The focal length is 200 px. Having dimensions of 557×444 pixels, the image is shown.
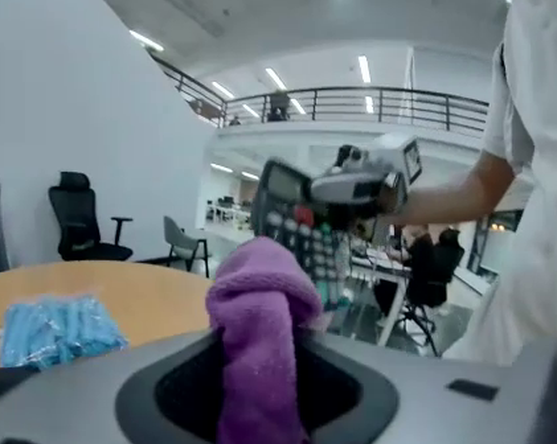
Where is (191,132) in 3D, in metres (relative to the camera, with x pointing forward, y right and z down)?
(2.657, -1.275, -1.352)

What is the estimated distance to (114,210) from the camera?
1801 millimetres

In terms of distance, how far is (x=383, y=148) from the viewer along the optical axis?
0.251 meters

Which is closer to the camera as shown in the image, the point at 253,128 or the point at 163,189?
the point at 163,189

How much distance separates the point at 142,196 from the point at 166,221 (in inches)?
28.43

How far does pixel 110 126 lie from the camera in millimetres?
1558

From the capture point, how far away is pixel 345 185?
221 mm

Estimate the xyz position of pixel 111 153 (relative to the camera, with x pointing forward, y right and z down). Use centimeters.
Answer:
(165.5, -176.7, -75.9)

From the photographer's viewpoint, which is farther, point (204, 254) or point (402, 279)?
point (204, 254)

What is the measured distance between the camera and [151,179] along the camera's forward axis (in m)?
2.206

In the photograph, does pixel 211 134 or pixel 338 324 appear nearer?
pixel 338 324

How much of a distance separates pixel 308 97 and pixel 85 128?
14.045 ft

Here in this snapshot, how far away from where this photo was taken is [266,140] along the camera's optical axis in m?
4.095

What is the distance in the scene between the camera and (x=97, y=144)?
1.480 meters

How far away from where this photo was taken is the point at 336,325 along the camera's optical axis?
1728mm

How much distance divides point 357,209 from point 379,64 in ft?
19.075

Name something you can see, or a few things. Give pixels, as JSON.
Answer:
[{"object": "calculator", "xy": [293, 225]}]

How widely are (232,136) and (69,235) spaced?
13.202 feet
